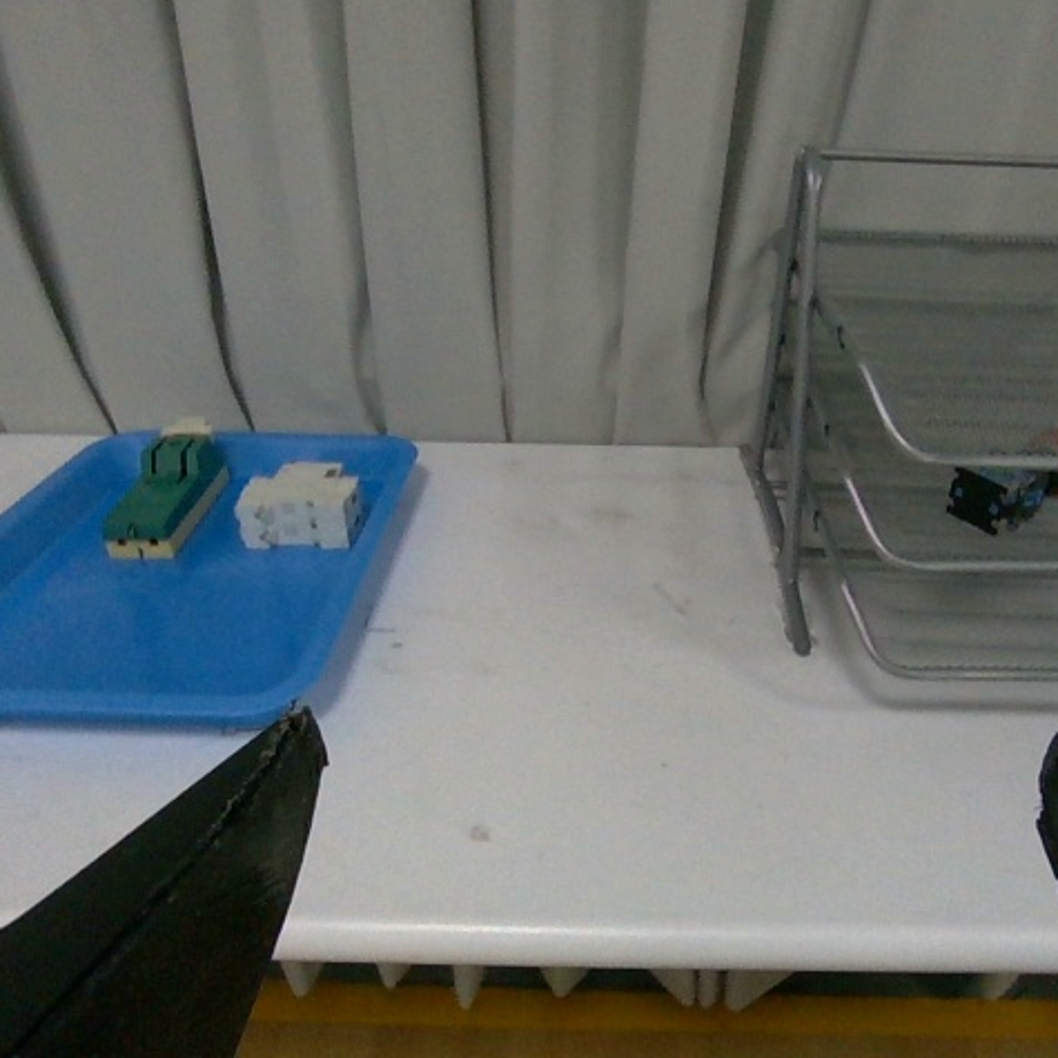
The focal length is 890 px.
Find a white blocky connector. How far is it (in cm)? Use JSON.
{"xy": [301, 504], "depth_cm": 61.4}
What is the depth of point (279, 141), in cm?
62.8
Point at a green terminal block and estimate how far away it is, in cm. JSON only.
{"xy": [163, 491], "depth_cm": 63.6}
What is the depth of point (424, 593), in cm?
58.6
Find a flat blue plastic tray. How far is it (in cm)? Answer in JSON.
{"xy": [34, 635], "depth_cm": 54.2}
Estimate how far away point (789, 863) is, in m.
0.406
